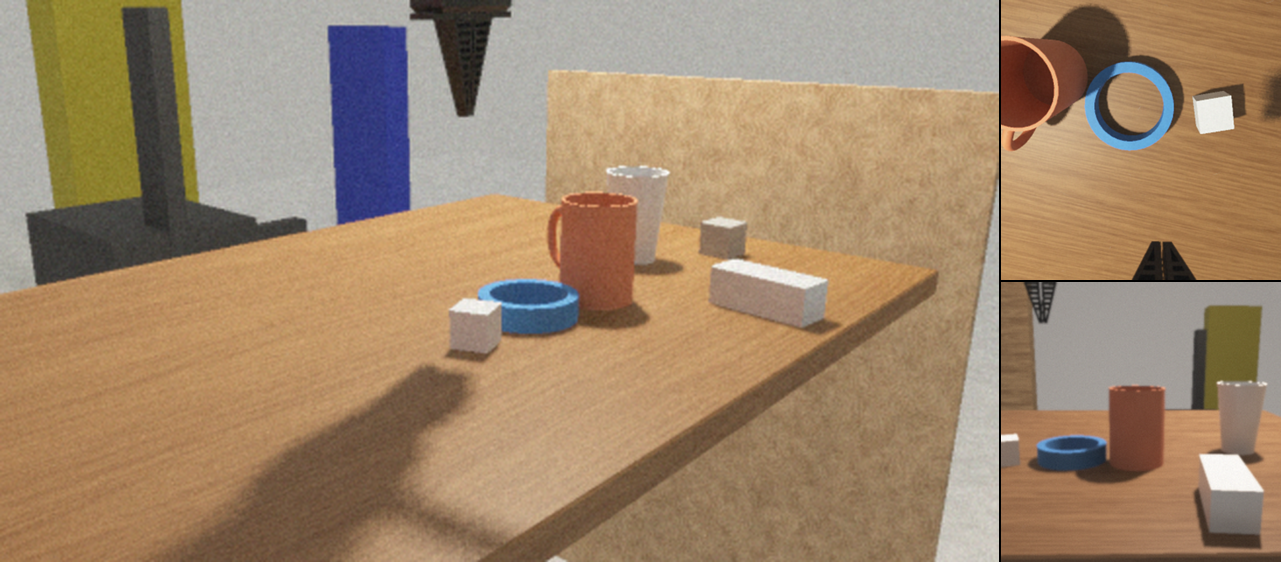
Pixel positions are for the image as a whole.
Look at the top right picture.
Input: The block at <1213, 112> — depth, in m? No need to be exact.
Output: 0.30
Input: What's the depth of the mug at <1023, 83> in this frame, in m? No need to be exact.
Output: 0.33
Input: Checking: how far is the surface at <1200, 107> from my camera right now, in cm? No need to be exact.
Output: 30
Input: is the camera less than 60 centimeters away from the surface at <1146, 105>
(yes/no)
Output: yes
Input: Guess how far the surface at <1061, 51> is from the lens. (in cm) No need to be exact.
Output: 27
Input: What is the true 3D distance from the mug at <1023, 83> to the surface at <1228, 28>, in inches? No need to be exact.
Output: 9
